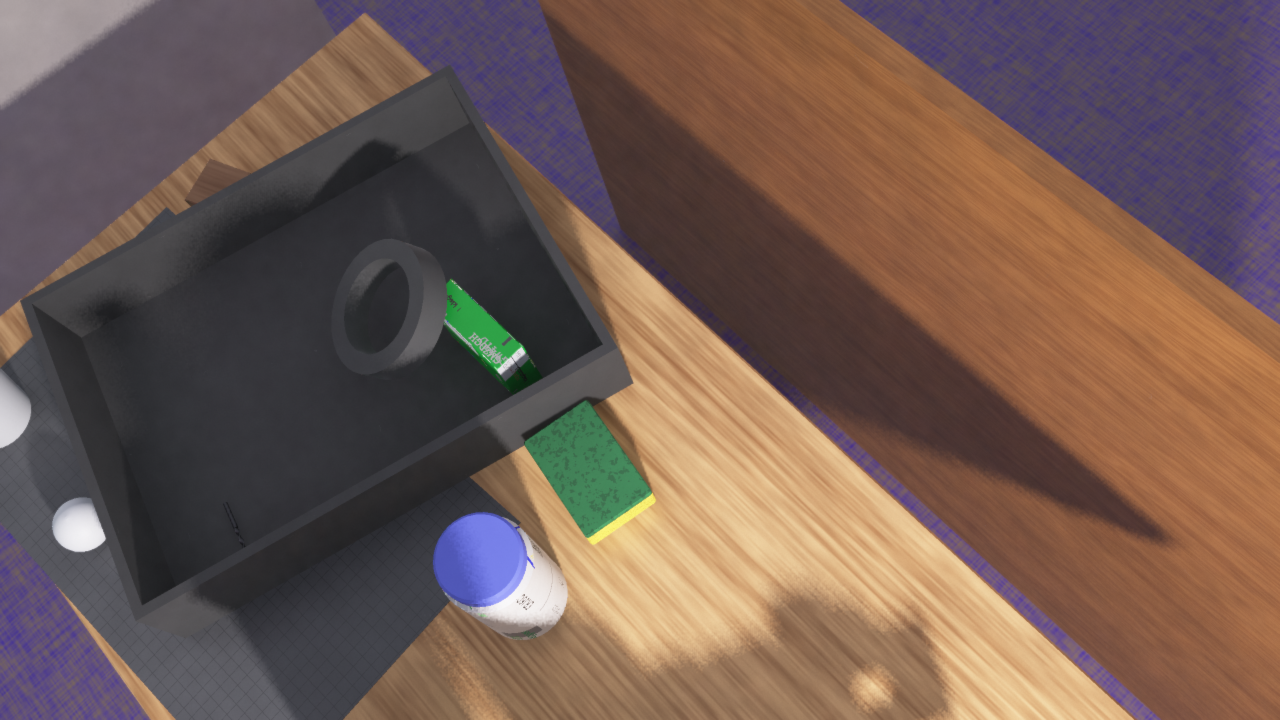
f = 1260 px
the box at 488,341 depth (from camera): 94.8 centimetres
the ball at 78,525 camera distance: 98.2 centimetres
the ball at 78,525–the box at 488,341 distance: 35.6 centimetres
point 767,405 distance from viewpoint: 97.4 centimetres
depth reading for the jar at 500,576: 81.6 centimetres
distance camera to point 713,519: 94.7 centimetres
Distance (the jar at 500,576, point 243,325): 39.1 centimetres
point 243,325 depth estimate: 106.8 centimetres
